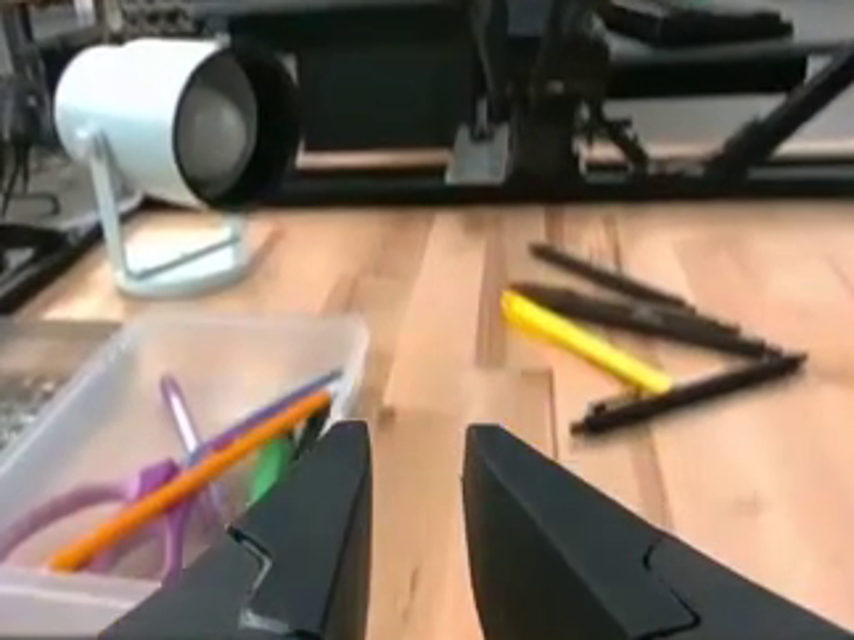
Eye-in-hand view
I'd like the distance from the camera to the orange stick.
~309 mm.
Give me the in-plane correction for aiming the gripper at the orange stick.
108 mm left, 136 mm down.
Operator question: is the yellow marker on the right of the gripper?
Yep.
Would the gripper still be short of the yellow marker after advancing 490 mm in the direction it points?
Nope.
